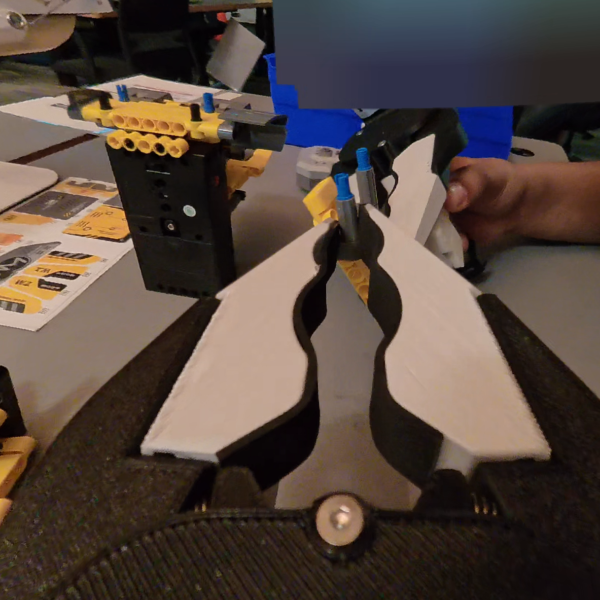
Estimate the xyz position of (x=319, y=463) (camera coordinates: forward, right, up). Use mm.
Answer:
(198, 12, -73)

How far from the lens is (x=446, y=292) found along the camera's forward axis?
0.309ft

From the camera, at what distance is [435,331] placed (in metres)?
0.085

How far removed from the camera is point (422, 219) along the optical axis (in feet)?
0.584

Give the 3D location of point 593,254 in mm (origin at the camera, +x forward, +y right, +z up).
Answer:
(331, 264, 43)

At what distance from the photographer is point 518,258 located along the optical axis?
1.072ft

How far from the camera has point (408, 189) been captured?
191 millimetres

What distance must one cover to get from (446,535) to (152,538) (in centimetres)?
3.6

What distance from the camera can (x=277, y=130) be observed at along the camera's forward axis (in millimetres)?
224

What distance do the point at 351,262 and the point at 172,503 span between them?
0.424ft

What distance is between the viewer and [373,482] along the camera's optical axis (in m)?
0.191

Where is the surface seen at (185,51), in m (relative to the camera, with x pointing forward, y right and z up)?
(2.105, -0.577, 1.322)

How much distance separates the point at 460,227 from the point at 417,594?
278 millimetres

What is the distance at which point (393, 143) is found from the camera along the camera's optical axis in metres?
0.231

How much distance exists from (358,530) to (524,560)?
0.020 m

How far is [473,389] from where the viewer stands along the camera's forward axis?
7.3 cm
